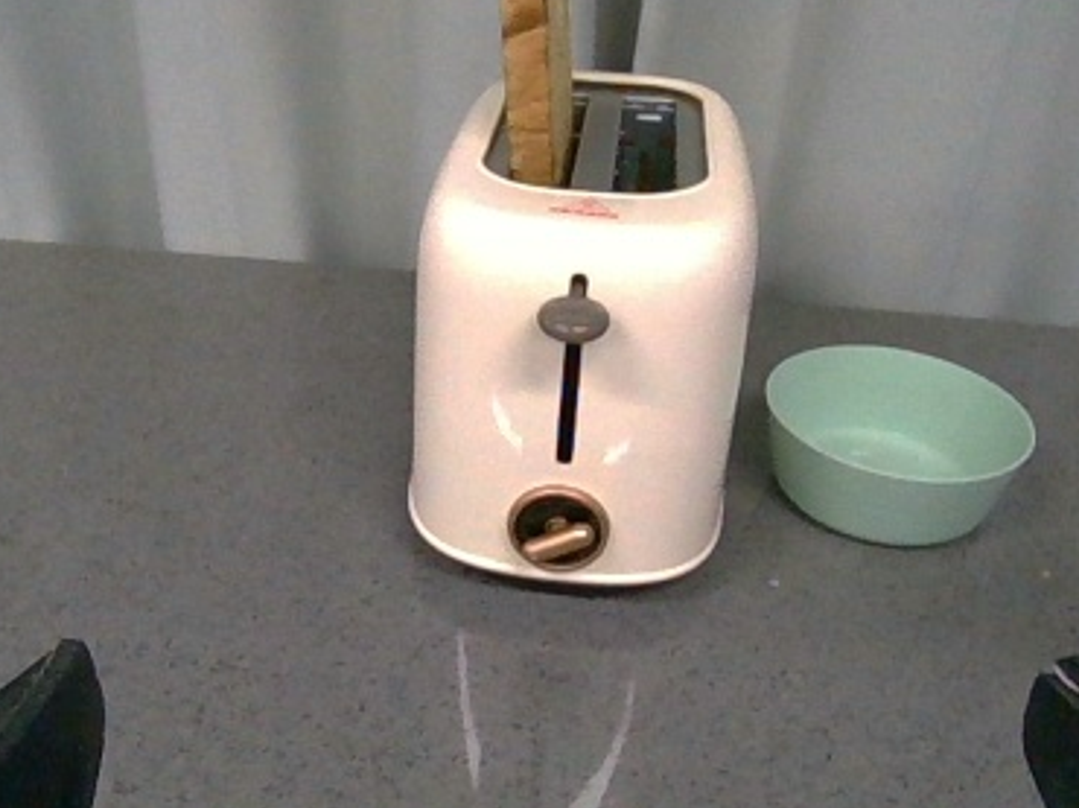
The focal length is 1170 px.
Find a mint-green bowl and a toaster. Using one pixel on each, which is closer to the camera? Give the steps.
Mint-green bowl: at (896, 444), depth ~ 57.9 cm
Toaster: at (584, 304), depth ~ 38.7 cm
Compare the depths: 38.7 < 57.9
Closer to the camera: toaster
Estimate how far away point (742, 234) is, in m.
0.413
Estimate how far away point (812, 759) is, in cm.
40.8
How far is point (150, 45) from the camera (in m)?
0.707
